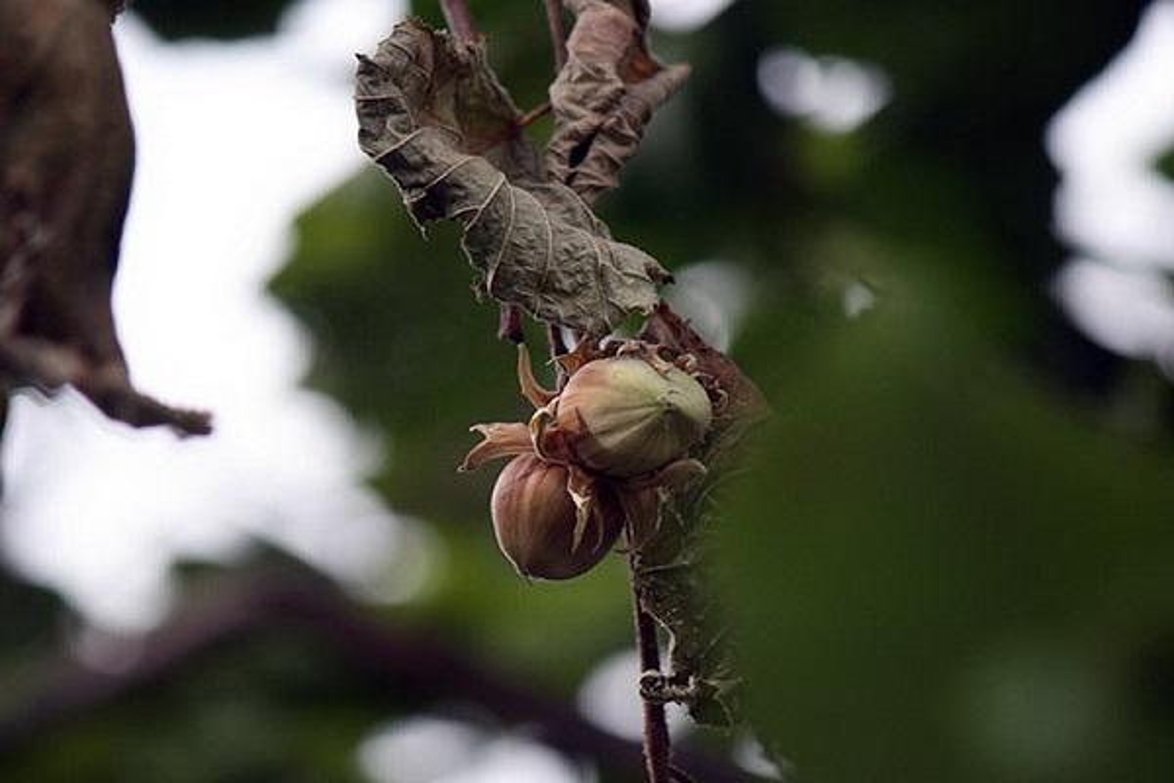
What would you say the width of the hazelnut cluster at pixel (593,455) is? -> My estimate is 1.2 inches.
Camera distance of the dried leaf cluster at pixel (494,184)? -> 15.0 inches or so.
